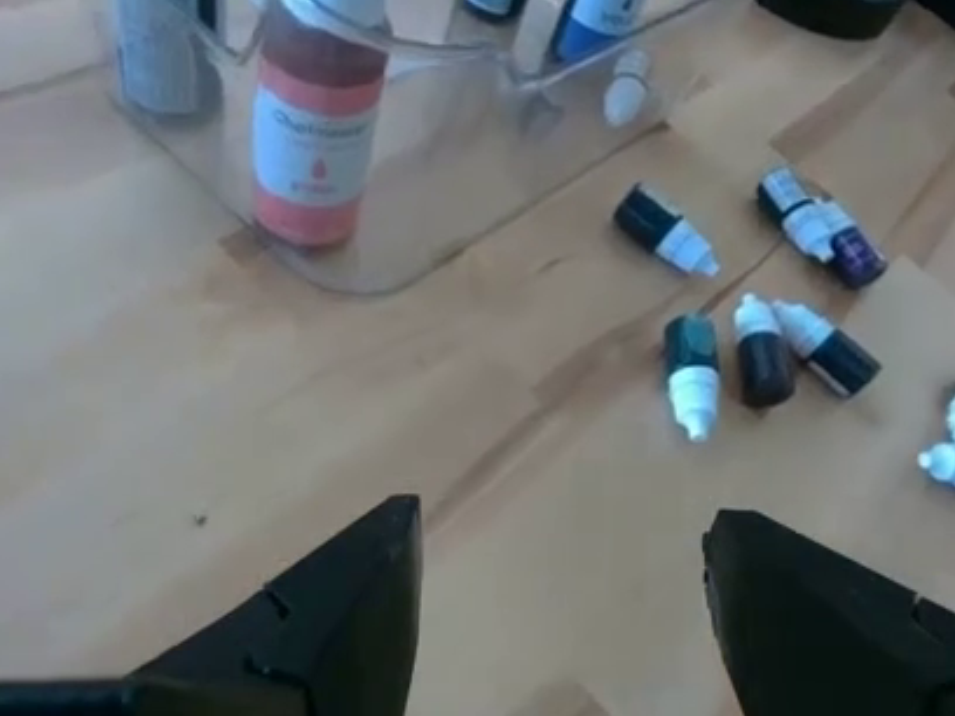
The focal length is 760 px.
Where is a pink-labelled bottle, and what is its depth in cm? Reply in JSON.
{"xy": [321, 73], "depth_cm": 20.6}
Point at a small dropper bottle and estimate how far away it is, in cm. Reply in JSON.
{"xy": [768, 384], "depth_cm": 27.9}
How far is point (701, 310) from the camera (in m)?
0.308
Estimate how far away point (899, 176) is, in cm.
41.0
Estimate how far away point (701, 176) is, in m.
0.356
